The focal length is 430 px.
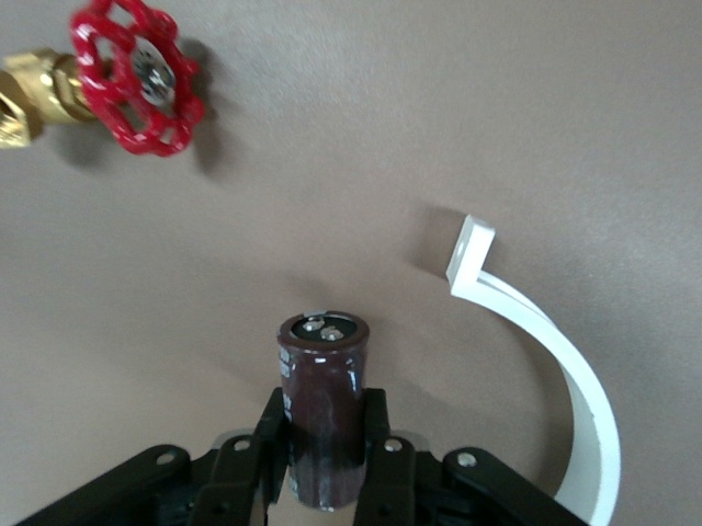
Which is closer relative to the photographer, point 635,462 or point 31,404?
point 635,462

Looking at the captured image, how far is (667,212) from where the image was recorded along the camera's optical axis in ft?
0.515

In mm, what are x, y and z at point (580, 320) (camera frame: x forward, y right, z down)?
(169, 90, 21)

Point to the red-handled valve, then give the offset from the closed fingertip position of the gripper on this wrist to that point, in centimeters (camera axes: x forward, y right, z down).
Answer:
(131, 71), offset (-3.8, -5.7, -12.1)

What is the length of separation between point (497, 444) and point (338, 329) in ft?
0.320

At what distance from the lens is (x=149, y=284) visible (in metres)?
0.187

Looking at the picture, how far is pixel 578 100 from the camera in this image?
0.153 m

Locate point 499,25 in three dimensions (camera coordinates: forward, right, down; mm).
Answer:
(150, 52, -86)

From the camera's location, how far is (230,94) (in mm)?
166

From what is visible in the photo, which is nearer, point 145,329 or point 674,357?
point 674,357

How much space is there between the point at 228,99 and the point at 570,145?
13.1 centimetres

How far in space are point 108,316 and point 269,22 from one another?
0.144m

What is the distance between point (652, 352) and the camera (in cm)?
16.9

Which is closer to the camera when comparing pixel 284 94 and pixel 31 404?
pixel 284 94

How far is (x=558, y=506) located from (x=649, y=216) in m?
0.117

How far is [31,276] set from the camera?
193 mm

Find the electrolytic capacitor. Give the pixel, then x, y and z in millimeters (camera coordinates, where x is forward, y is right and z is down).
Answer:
[323,372], at (130, -10, 32)

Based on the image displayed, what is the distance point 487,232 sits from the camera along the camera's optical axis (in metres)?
0.146

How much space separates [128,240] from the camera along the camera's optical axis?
0.603 feet
